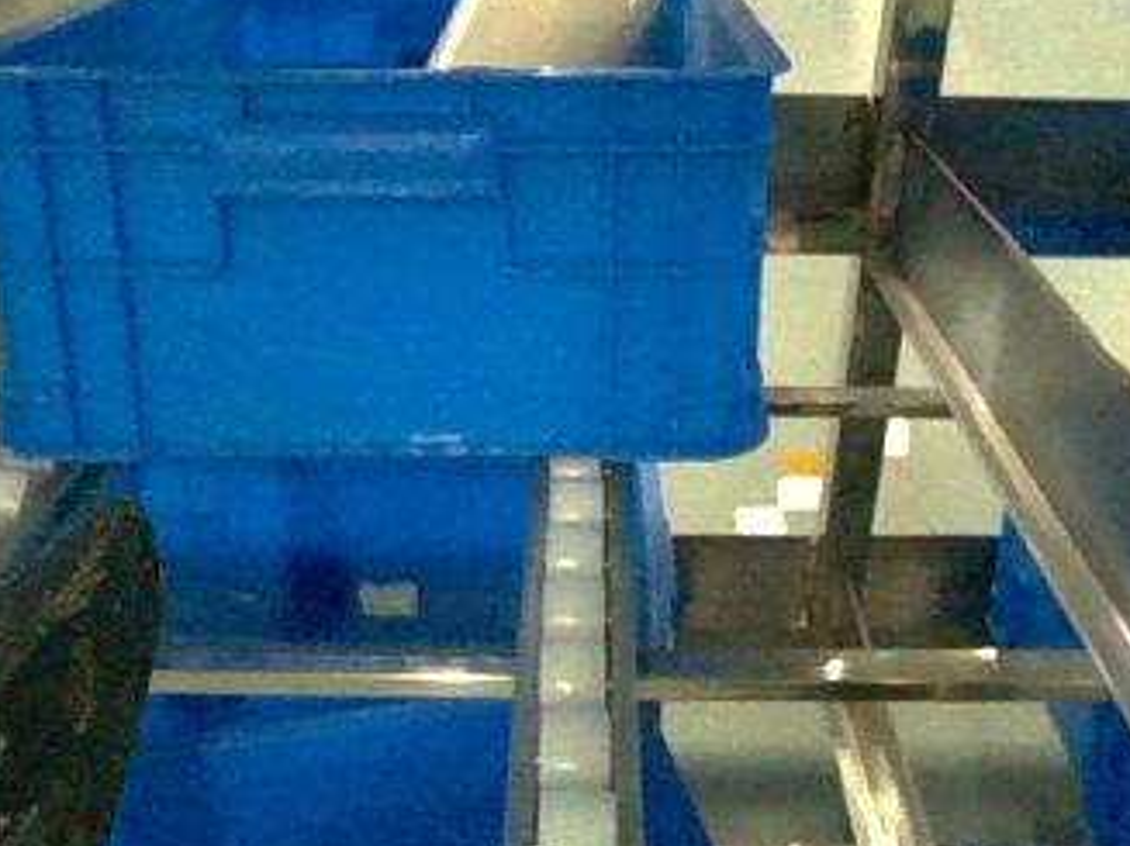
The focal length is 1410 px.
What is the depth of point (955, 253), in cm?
79.1
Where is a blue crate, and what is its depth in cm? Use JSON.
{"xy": [350, 208], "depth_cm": 53.0}
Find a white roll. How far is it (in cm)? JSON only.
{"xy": [551, 1], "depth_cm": 81.0}
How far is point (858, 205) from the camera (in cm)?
96.8
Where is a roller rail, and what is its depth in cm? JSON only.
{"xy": [578, 757], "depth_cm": 43.2}
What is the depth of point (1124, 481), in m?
0.525
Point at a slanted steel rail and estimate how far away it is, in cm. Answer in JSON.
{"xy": [1117, 516], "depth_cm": 53.0}
